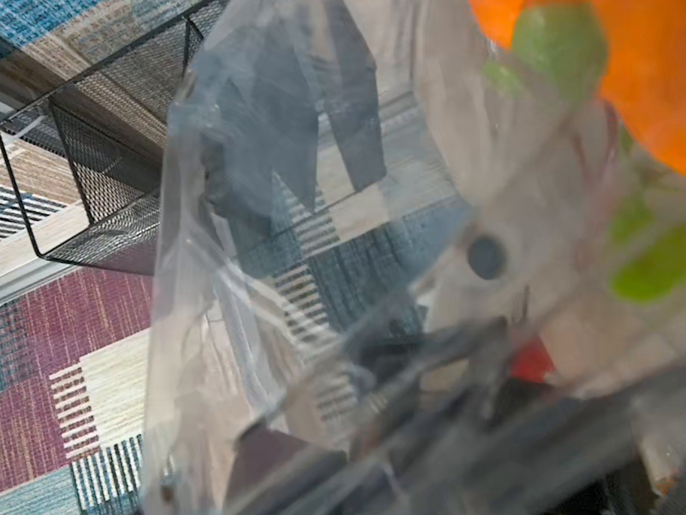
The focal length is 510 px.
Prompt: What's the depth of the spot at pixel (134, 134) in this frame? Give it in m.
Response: 0.535 metres

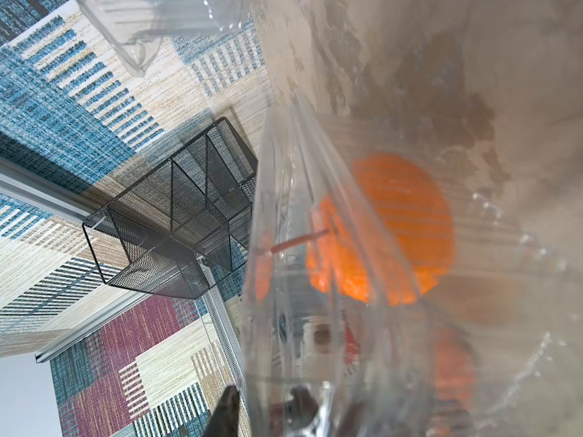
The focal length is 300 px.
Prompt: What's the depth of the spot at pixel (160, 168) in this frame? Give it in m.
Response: 0.487 metres

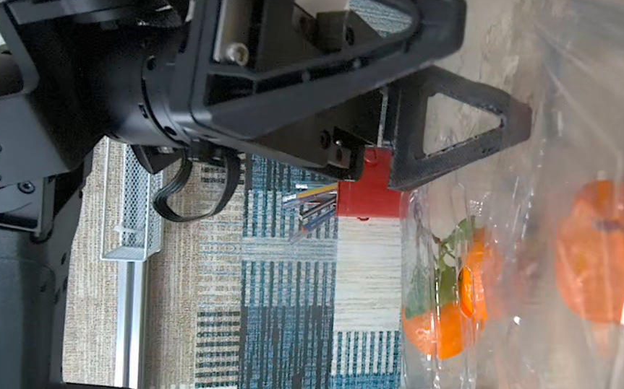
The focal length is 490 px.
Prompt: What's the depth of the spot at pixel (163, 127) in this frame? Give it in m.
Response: 0.258 metres

